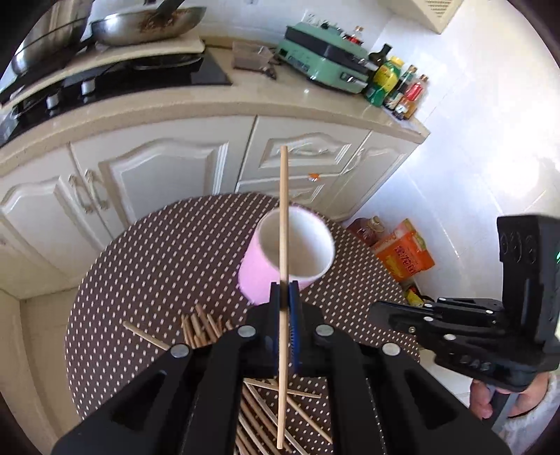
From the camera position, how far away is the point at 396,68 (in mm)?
530

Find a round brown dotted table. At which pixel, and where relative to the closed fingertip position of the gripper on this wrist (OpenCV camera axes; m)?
[157,263], offset (-0.163, 0.003, 0.117)

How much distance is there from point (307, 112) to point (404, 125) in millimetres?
538

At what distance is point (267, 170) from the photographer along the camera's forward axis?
1.949ft

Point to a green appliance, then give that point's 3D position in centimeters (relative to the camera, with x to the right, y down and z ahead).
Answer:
[325, 58], at (12.6, -51.2, 46.2)

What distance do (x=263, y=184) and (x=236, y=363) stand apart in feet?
2.037

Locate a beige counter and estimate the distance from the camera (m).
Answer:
[209,102], 0.322 m

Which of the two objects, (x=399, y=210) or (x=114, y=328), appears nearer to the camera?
(x=114, y=328)

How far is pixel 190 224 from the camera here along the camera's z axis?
0.950ft

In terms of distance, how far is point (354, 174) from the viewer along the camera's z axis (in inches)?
32.28

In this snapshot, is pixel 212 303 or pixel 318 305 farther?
pixel 318 305

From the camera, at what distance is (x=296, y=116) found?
1.443 feet

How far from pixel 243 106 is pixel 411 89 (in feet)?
2.536

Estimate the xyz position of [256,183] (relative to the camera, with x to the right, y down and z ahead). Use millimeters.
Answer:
(-75, -151, 627)

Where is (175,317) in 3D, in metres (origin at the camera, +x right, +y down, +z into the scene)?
(-0.128, 0.100, 0.222)

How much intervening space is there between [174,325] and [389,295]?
13.68 inches

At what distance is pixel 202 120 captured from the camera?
14.04 inches

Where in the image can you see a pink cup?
[260,271]

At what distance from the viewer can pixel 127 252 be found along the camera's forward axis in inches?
9.24

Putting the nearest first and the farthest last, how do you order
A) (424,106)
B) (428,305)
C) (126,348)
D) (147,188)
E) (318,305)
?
1. (428,305)
2. (126,348)
3. (318,305)
4. (147,188)
5. (424,106)

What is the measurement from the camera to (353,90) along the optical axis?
56.9cm

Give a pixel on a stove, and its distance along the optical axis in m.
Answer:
(139, 75), 0.309 m

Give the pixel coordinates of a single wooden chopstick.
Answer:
(283, 217)
